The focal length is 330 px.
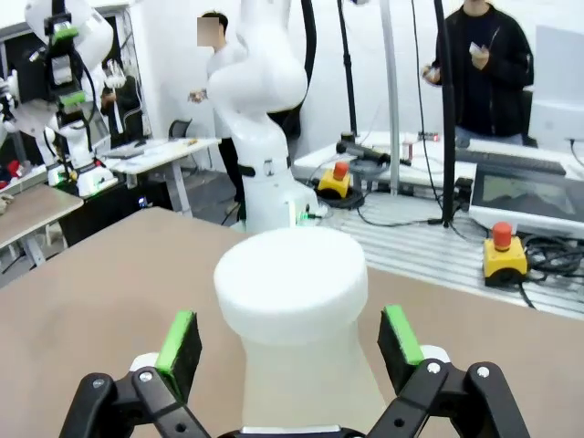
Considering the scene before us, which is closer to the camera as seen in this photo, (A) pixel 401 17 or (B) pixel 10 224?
(B) pixel 10 224

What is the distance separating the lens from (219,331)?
321 millimetres

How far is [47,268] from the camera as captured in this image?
490 millimetres

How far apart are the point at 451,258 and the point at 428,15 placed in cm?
217.4

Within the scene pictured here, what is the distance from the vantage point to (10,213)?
131.5 centimetres

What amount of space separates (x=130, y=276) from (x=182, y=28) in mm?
3809

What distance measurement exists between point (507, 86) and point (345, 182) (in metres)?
0.93

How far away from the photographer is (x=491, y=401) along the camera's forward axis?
0.07 m

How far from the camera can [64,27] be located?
214 millimetres

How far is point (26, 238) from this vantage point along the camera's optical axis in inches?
41.54

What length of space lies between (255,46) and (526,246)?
0.67 meters

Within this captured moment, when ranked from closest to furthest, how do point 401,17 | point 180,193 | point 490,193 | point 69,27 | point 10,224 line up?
1. point 69,27
2. point 490,193
3. point 10,224
4. point 180,193
5. point 401,17

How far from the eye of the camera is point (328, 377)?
0.11 m

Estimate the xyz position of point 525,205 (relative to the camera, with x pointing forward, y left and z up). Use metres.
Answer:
(0.625, -0.541, 0.045)

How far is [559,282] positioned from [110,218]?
6.058 ft

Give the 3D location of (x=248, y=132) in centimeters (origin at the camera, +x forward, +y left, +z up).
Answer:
(65.4, 8.4, 18.9)

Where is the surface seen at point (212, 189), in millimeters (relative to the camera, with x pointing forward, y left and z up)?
(3545, 850, 394)

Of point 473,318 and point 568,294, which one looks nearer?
point 473,318

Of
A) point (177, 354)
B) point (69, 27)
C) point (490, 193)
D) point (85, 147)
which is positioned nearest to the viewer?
point (177, 354)

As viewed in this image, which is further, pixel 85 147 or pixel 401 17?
pixel 401 17

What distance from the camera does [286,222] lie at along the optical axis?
0.71m

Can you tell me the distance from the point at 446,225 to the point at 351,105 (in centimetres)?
94.4

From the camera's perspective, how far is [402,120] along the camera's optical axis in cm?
247.2
